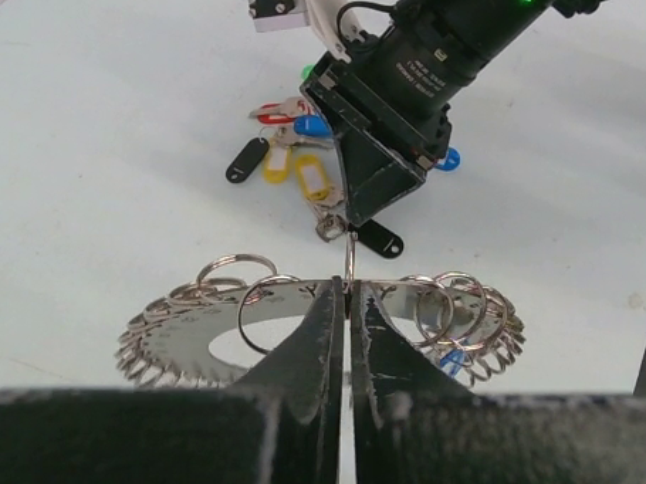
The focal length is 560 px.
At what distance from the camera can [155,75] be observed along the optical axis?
0.540m

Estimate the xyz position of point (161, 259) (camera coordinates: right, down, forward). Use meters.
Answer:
(-0.126, 0.013, 0.442)

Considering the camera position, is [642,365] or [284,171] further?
[284,171]

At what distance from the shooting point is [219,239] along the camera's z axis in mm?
447

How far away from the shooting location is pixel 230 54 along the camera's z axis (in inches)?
21.62

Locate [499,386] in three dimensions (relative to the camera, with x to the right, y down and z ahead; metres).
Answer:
(0.122, 0.100, 0.378)

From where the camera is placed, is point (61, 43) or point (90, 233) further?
point (61, 43)

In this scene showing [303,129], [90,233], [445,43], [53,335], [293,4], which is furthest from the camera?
[303,129]

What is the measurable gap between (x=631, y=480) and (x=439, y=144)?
0.336m

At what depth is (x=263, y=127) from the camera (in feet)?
1.643

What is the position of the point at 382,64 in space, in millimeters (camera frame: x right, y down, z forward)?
(35, -105, 324)

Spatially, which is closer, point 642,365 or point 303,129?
point 642,365

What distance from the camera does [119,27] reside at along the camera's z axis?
57.7 centimetres

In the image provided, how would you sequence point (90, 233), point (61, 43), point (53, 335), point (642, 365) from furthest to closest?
point (61, 43) > point (90, 233) > point (53, 335) > point (642, 365)

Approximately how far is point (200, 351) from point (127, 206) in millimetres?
320

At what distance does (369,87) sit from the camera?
0.333m

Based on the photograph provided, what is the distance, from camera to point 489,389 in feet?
1.238

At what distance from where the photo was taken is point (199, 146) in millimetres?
494

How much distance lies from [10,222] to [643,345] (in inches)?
19.73

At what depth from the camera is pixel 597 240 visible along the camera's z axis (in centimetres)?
42.7

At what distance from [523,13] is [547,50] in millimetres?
282

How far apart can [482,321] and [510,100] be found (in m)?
0.388

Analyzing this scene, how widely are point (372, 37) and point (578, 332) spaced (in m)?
0.253
